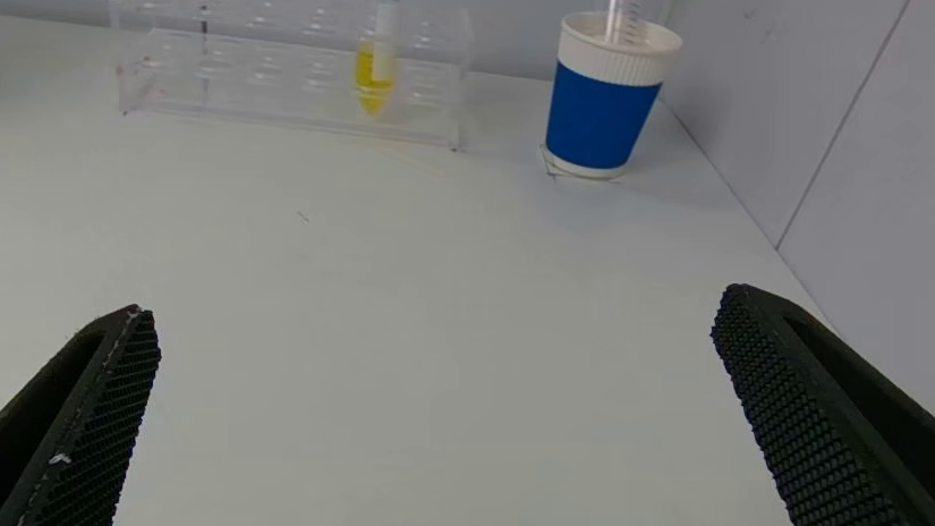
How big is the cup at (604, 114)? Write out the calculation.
True size ≈ 8.9 cm
Edge pixels: (591, 177), (619, 43)
Apparent size = √((619 − 591)² + (177 − 43)²) = 137 px
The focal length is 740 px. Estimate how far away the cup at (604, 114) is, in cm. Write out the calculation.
Depth = focal length × true size ÷ apparent size = 740 × 8.9 ÷ 137 = 48.1 cm
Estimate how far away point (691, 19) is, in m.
0.61
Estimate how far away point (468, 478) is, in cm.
28.3
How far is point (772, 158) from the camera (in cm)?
47.6
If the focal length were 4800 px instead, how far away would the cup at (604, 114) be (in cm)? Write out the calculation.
Depth = focal length × true size ÷ apparent size = 4800 × 8.9 ÷ 137 = 311.8 cm
